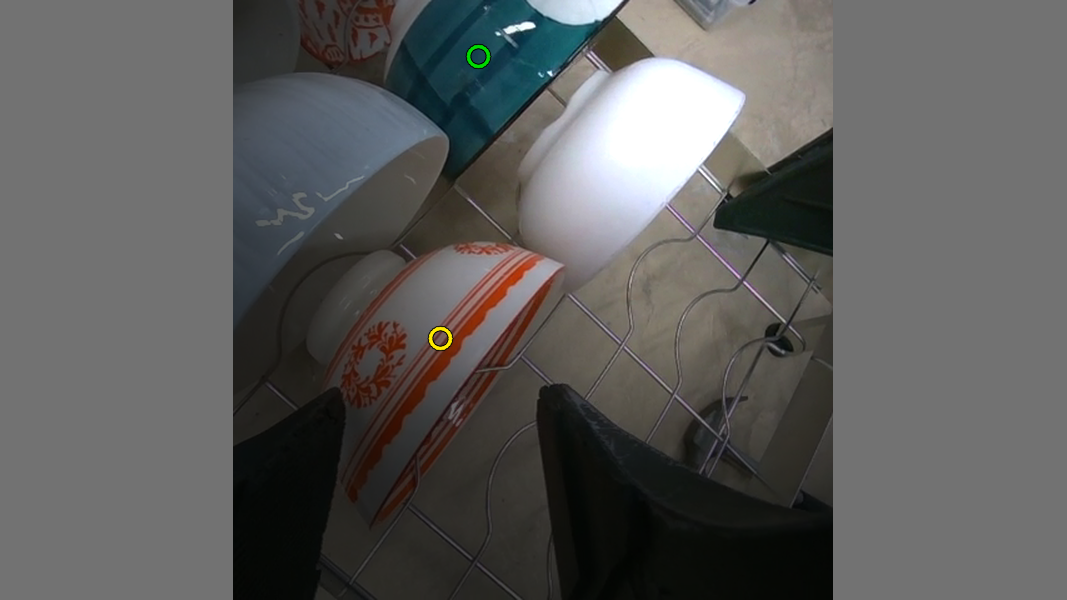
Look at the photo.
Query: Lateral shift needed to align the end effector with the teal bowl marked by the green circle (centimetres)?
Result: right 0.8 cm
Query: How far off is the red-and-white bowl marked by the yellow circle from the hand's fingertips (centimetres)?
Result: 1.6 cm
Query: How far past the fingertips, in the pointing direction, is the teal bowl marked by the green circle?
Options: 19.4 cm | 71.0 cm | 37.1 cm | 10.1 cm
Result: 10.1 cm
